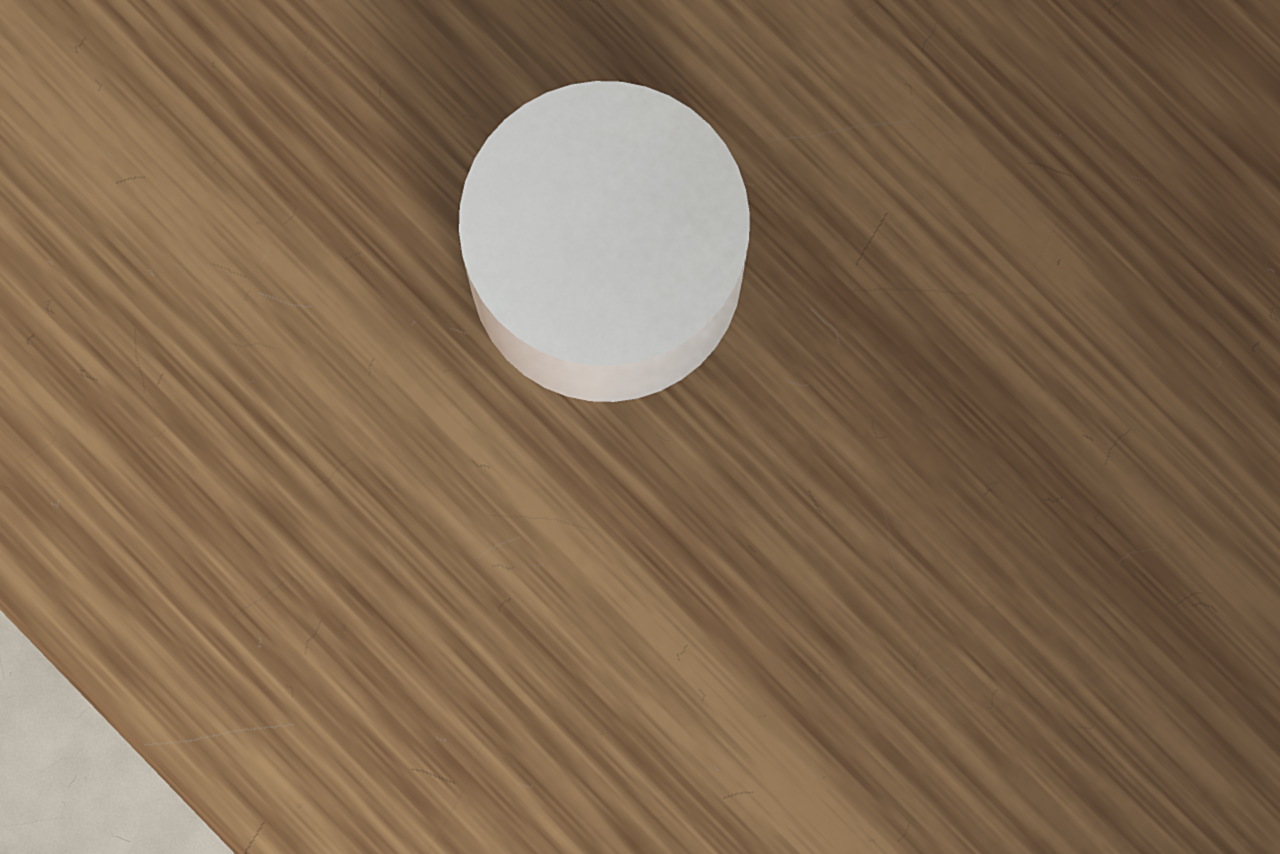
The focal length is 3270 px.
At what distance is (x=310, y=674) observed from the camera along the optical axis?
2.098ft

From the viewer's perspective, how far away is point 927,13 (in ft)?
2.165

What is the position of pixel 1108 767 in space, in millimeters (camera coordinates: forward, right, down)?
(637, 91, 66)

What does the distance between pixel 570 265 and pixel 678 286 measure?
0.020m

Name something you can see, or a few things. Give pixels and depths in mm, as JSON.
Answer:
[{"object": "cylinder", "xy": [605, 239], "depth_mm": 610}]

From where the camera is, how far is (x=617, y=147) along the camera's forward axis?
612 mm

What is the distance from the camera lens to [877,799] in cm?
63.6

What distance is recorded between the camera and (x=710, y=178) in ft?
2.006

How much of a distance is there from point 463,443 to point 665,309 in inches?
2.39

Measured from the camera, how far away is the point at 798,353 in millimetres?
649

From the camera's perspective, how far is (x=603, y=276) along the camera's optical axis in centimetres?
60.9

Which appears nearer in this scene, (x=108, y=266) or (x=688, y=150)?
(x=688, y=150)

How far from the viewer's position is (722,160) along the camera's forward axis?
2.008 ft

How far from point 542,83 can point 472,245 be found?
6.1cm

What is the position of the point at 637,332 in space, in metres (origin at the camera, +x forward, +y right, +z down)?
(0.607, 0.000, -0.018)

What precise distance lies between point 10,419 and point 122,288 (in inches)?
1.34

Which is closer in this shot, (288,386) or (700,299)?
(700,299)

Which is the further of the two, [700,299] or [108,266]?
[108,266]
